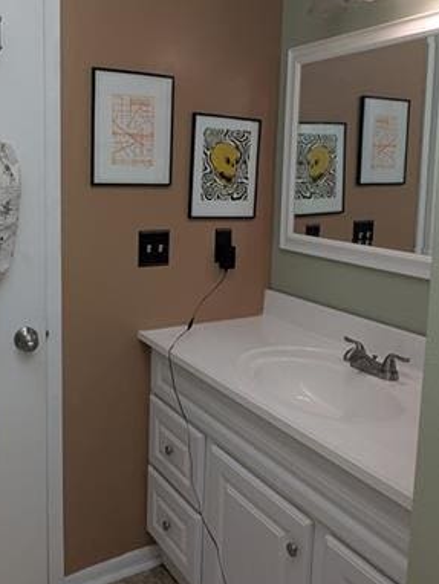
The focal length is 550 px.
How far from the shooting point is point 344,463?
1.19 m

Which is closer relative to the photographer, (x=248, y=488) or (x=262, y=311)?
(x=248, y=488)

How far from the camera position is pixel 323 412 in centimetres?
164

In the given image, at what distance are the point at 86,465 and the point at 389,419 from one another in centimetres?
102

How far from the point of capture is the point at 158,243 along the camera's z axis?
188 cm

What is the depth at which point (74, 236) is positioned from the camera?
1.70 meters

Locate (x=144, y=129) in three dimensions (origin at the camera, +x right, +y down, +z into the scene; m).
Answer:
(-0.25, -0.55, 1.75)

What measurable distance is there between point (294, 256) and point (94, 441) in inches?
38.4

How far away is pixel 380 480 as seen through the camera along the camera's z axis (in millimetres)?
1113

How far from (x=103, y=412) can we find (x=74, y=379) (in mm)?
171

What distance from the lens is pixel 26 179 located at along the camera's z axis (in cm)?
157

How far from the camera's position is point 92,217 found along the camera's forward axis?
68.1 inches

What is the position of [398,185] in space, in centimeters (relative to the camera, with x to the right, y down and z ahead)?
(54, -33, 172)

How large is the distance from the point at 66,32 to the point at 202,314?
42.4 inches

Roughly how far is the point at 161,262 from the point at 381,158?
2.62 feet

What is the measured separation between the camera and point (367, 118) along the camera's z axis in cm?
179

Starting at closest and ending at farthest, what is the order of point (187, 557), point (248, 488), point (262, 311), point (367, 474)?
point (367, 474)
point (248, 488)
point (187, 557)
point (262, 311)

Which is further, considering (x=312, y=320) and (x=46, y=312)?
(x=312, y=320)

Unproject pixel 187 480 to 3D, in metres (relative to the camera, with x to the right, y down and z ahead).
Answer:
(-0.11, 0.59, 1.81)

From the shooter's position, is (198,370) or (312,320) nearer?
(198,370)

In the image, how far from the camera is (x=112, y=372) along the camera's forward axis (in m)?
1.89

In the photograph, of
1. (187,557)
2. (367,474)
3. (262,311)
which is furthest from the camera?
(262,311)

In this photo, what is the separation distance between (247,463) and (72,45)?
132 centimetres
